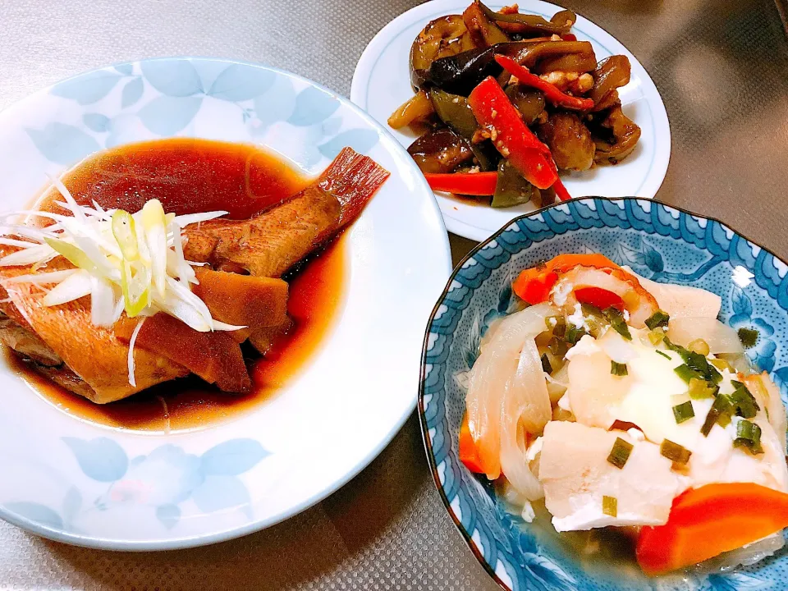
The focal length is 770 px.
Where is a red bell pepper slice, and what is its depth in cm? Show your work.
Position in the image: (512, 134)
Edges: (477, 85), (550, 186)
Apparent size = sqrt((550 - 477)^2 + (186 - 85)^2) = 125 px
True size: about 6.6 cm
Depth = focal length * true size / apparent size = 770 * 6.6 / 125 = 40.7 cm
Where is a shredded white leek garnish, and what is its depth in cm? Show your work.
Position in the image: (131, 351)
Edges: (131, 386), (139, 318)
Apparent size = sqrt((139 - 131)^2 + (386 - 318)^2) = 68 px
True size: about 2.9 cm
Depth = focal length * true size / apparent size = 770 * 2.9 / 68 = 32.8 cm
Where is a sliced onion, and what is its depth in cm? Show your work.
Position in the image: (499, 377)
Edges: (487, 474), (525, 309)
Apparent size = sqrt((525 - 487)^2 + (474 - 309)^2) = 169 px
True size: about 6.7 cm
Depth = focal length * true size / apparent size = 770 * 6.7 / 169 = 30.5 cm
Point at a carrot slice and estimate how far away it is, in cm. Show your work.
Position in the image: (549, 272)
Edges: (514, 290), (602, 254)
Apparent size = sqrt((602 - 514)^2 + (290 - 254)^2) = 95 px
True size: about 4.0 cm
Depth = focal length * true size / apparent size = 770 * 4.0 / 95 = 32.4 cm
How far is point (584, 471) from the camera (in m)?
0.273
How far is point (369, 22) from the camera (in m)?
0.532
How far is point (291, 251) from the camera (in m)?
0.393
